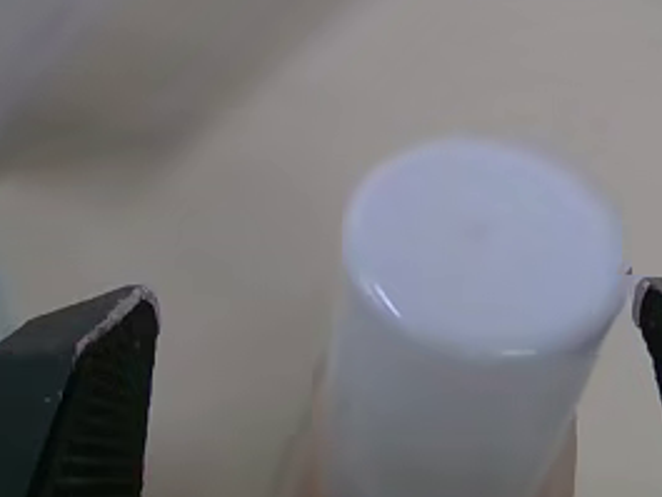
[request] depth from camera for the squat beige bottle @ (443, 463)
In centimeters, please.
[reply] around 9.8 cm
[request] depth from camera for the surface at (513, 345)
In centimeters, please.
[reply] around 8.0 cm
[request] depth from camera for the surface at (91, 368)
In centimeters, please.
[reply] around 8.5 cm
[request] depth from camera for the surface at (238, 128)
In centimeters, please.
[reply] around 24.3 cm
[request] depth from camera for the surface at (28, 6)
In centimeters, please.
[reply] around 22.6 cm
